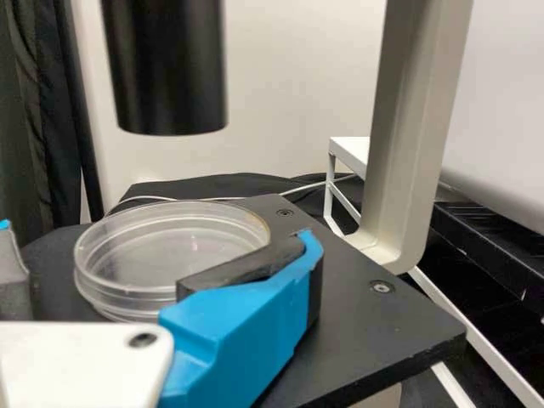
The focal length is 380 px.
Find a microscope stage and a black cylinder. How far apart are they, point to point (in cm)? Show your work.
Microscope stage: at (365, 326), depth ≈ 15.2 cm
Black cylinder: at (166, 76), depth ≈ 12.7 cm
Gap across the image ≈ 11.6 cm
Depth gap = 15.2 - 12.7 = 2.5 cm
Straight-line distance = sqrt(gap across the image^2 + depth gap^2) = sqrt(11.6^2 + 2.5^2) = 11.9 cm
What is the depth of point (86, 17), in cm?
72.3
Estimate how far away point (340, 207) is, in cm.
66.4
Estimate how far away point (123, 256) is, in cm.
18.1
